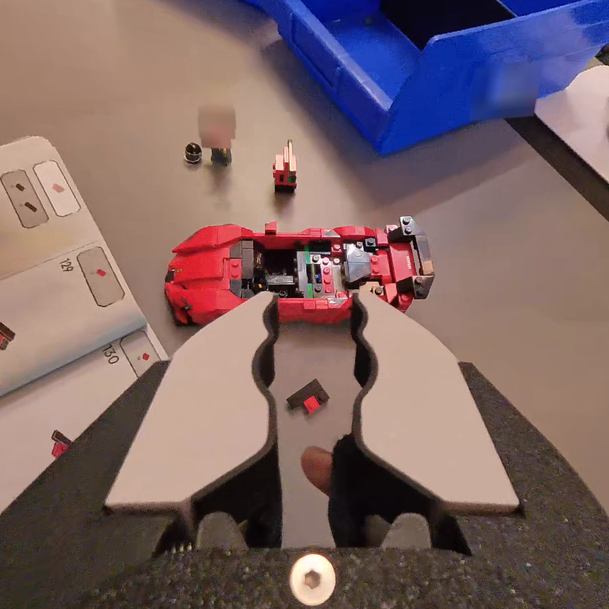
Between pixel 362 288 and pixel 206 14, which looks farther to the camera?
pixel 206 14

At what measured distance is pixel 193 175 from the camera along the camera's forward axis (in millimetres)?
317

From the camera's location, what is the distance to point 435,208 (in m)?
0.329

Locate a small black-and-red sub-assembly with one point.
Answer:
[307,398]

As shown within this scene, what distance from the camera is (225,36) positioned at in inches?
15.58

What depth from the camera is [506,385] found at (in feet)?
0.861

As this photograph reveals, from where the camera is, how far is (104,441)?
2.87 inches

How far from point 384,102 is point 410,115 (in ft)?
0.089

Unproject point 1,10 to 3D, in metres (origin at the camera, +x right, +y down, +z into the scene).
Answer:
(-0.281, -0.273, 0.377)

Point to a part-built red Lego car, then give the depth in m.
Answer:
[298,269], 0.264 m

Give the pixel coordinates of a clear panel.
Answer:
(285,168)

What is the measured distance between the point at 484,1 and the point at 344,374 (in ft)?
1.128

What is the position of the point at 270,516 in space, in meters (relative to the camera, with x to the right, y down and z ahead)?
(-0.019, 0.124, 0.213)

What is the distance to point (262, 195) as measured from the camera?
31.5cm

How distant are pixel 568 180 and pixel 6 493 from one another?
50.2cm

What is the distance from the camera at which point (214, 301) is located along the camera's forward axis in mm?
240

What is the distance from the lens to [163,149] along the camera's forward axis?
12.79 inches

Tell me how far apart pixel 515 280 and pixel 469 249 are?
4.5cm
